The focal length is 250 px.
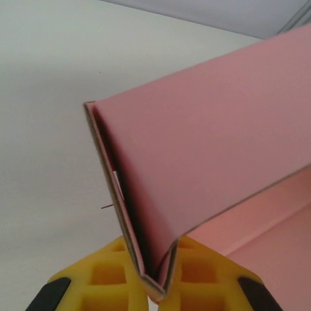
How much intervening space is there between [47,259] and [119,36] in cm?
34.4

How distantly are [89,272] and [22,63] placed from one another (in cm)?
31.0

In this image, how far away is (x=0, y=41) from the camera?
0.990ft

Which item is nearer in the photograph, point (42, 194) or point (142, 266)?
point (142, 266)

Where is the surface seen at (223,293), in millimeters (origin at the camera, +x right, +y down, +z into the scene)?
(16, 32, 58)

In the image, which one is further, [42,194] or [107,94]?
[107,94]

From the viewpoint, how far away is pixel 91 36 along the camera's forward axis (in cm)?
37.9

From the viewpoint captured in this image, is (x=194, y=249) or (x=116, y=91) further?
(x=116, y=91)

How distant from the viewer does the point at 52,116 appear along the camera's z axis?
287 mm

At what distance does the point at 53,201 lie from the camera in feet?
0.803

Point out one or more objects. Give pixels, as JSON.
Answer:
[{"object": "paper box", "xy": [227, 148]}]

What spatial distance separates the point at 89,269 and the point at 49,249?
18.3 cm

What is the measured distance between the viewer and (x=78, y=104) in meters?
0.311

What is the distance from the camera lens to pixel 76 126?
295 millimetres

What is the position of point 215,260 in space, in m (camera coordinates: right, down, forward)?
(0.017, 0.030, 0.072)

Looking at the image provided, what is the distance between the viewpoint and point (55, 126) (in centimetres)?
28.3

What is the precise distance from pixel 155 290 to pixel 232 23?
702mm

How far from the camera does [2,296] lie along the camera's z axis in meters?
0.194
